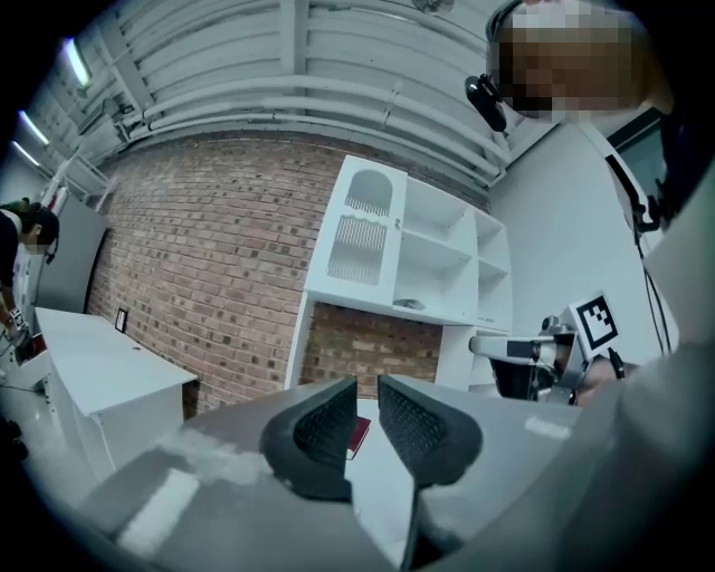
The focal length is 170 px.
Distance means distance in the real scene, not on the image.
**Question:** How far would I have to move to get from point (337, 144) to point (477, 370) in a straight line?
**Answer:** The vector from point (337, 144) to point (477, 370) has a length of 1828mm.

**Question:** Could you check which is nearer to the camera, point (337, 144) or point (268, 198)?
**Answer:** Of point (337, 144) and point (268, 198), the shallower in depth is point (268, 198).

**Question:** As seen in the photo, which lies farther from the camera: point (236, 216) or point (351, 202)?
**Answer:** Between point (236, 216) and point (351, 202), the one lying at greater depth is point (236, 216).

